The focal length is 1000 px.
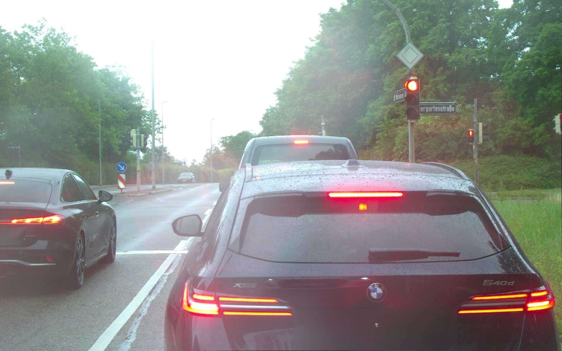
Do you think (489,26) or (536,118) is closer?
(536,118)

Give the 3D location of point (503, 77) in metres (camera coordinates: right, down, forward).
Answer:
(12.87, -5.41, 57.63)

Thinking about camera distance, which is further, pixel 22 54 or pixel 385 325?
pixel 22 54

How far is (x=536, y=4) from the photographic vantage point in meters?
52.3

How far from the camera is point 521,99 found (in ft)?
176

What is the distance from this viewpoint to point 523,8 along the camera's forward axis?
2041 inches

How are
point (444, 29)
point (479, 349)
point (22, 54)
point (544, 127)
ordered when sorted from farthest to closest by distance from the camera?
point (22, 54) > point (444, 29) > point (544, 127) > point (479, 349)

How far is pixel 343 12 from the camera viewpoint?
66637 mm

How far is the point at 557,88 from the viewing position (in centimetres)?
4802

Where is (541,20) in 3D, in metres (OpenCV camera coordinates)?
(13.30, -7.61, 50.81)

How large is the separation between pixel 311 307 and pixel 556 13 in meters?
49.1

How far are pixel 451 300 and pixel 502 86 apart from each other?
54621 millimetres

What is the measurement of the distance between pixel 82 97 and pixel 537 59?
41420 mm

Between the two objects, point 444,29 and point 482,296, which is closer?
point 482,296

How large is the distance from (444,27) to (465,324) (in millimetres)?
55556

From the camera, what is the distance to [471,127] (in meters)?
50.1

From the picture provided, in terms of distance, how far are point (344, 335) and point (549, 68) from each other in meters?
45.6

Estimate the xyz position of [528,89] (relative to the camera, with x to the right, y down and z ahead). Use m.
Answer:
(12.94, -4.26, 51.97)

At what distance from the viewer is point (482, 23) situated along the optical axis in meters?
58.7

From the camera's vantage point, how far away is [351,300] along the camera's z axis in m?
4.15

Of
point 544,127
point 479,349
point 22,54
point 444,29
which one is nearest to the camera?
point 479,349

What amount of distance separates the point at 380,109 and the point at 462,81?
5657 mm

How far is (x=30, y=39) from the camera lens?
3139 inches
